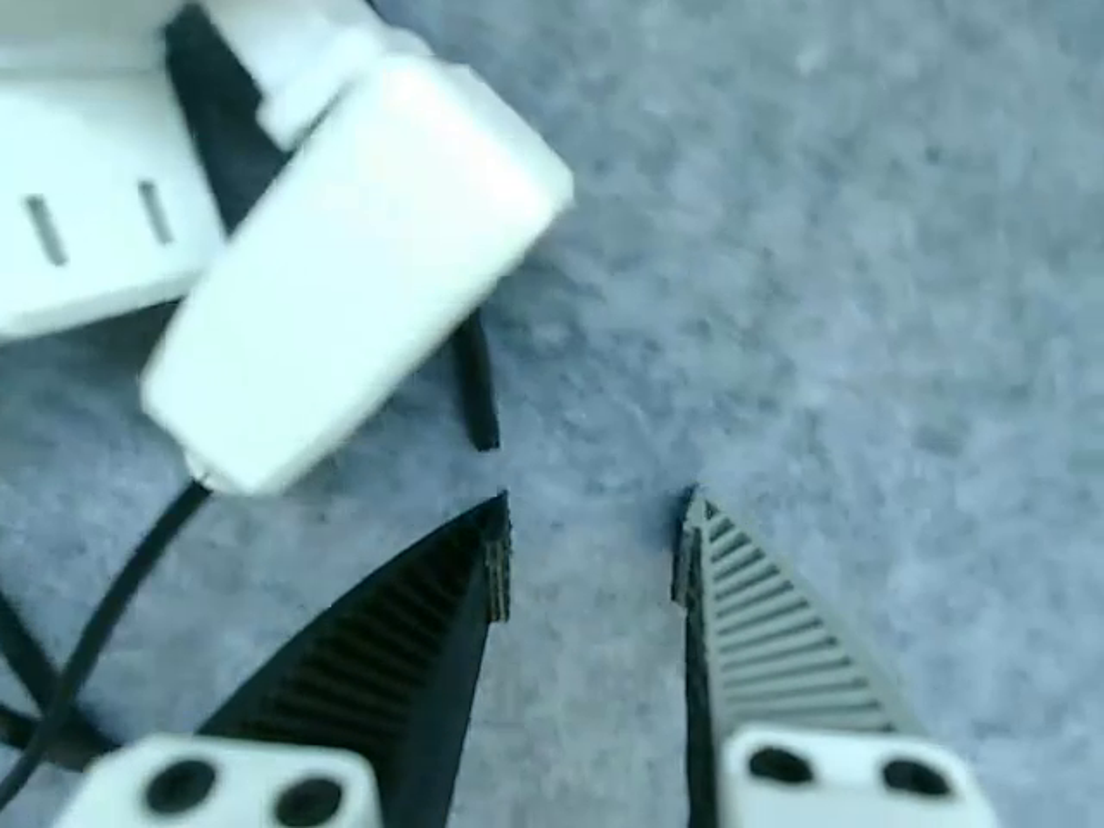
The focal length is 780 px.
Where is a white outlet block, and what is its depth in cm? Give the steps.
Location: (109, 216)
Opposite edges: (104, 73), (112, 314)
Size in the image = √((112 - 104)² + (314 - 73)²) = 241 px
Real size ≈ 2.4 cm
Depth = focal length · real size / size in the image = 780 · 2.4 / 241 = 7.8 cm
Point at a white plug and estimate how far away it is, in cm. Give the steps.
Location: (420, 190)
Opposite edges: (260, 202), (424, 358)
Size in the image = √((424 - 260)² + (358 - 202)²) = 226 px
Real size ≈ 2.1 cm
Depth = focal length · real size / size in the image = 780 · 2.1 / 226 = 7.2 cm
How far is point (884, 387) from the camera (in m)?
0.11
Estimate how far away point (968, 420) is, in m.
0.11
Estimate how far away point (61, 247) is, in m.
0.07
